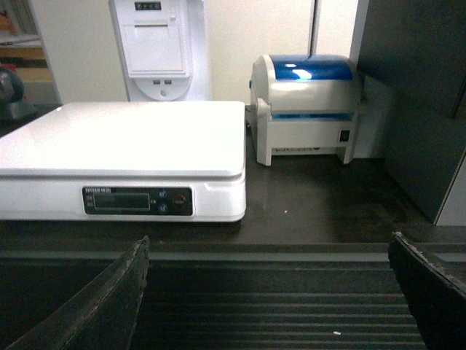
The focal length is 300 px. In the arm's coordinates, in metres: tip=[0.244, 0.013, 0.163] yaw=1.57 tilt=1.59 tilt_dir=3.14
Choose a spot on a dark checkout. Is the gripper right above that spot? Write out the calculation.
Dark checkout: pixel (320, 211)
Where the gripper would land: below the picture
Error right in the picture ≈ 0.105 m
Error up in the picture ≈ 0.268 m
Picture right, in the arm's axes = (cos(yaw), sin(yaw)) = (cos(1.57), sin(1.57)) = (0.001, 1.000)
Picture up, in the arm's axes = (-sin(yaw), cos(yaw)) = (-1.000, 0.001)
Move = error right × picture right + error up × picture up = 0.105 × (0.001, 1.000) + 0.268 × (-1.000, 0.001) = (-0.268, 0.105) m
Goal = tip + move = (0.244, 0.013) + (-0.268, 0.105) = (-0.024, 0.118) m
Length of the move = √((-0.268)² + 0.105²) = 0.288 m
Lined up (within 0.02 m)? 0.288 ≥ 0.02, so no
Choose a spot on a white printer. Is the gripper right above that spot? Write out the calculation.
White printer: pixel (306, 110)
Where the gripper would land: below the picture
Error right in the picture ≈ 0.096 m
Error up in the picture ≈ 0.400 m
Picture right, in the arm's axes = (cos(yaw), sin(yaw)) = (cos(1.57), sin(1.57)) = (0.001, 1.000)
Picture up, in the arm's axes = (-sin(yaw), cos(yaw)) = (-1.000, 0.001)
Move = error right × picture right + error up × picture up = 0.096 × (0.001, 1.000) + 0.400 × (-1.000, 0.001) = (-0.400, 0.096) m
Goal = tip + move = (0.244, 0.013) + (-0.400, 0.096) = (-0.156, 0.109) m
Length of the move = √((-0.400)² + 0.096²) = 0.411 m
Lined up (within 0.02 m)? 0.411 ≥ 0.02, so no
